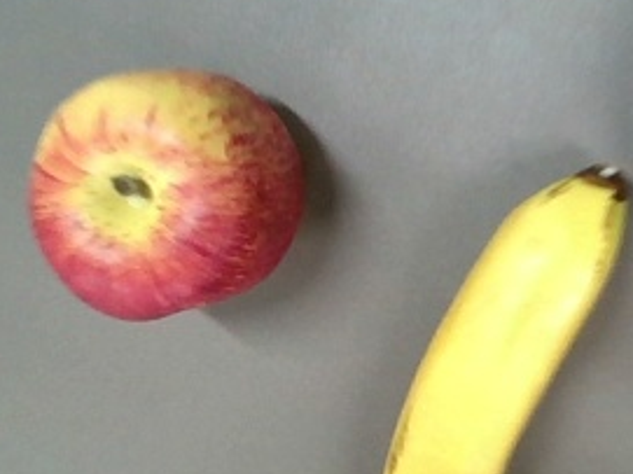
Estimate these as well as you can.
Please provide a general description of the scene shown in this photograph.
The photograph shows a red and yellow apple on the left and a yellow banana on the right, resting on a plain grey surface. The banana extends beyond the bottom edge of the frame, and the apple casts a soft shadow to its right.
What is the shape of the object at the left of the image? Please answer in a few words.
Roughly round
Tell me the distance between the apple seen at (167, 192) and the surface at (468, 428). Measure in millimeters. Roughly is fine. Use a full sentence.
The direct distance between the apple seen at (167, 192) and the surface at (468, 428) works out to 106 millimeters.
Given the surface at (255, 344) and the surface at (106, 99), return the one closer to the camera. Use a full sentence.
Measured from the camera, the closer of the surface at (255, 344) and the surface at (106, 99) is the surface at (106, 99).
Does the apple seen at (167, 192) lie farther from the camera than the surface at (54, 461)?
no
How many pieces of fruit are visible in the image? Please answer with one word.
Two
